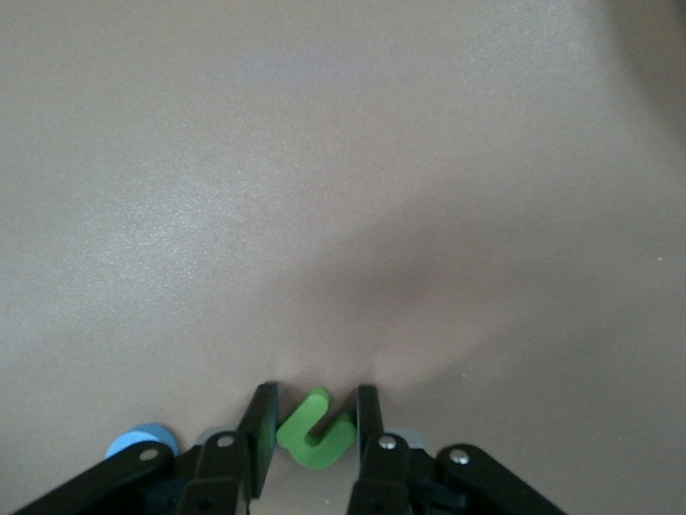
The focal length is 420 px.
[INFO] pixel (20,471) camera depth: 0.162m
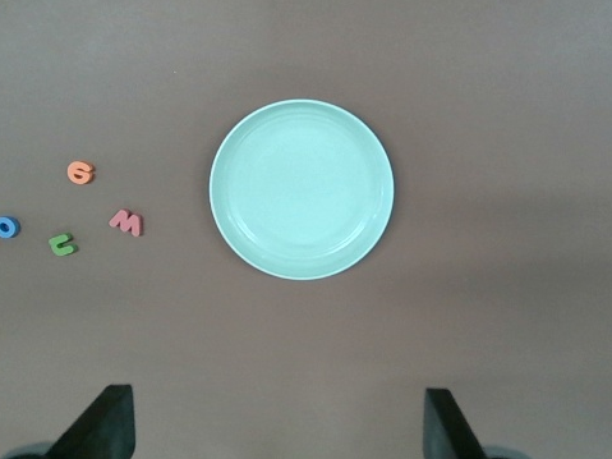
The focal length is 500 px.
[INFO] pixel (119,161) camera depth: 0.558m
